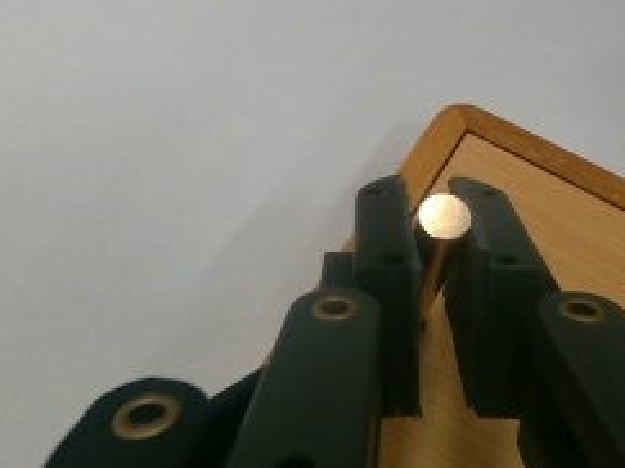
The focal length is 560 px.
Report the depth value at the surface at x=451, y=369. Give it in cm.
9.6 cm
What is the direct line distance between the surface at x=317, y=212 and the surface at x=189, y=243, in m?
0.033 m
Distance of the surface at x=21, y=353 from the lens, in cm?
12.8 cm
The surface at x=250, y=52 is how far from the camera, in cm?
17.8 cm
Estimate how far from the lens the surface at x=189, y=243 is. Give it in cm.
14.3 cm
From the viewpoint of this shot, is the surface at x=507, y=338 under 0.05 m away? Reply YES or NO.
NO
